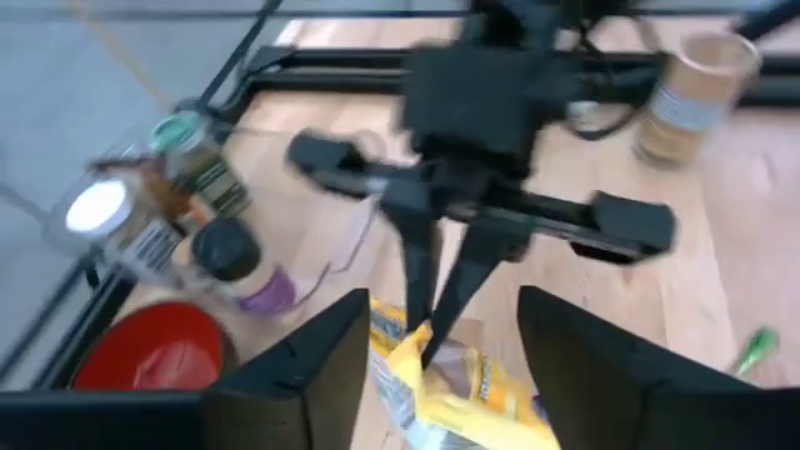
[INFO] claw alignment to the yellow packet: 0.8 inches right, 3.2 inches down.
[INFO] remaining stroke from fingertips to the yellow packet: 1.8 inches.
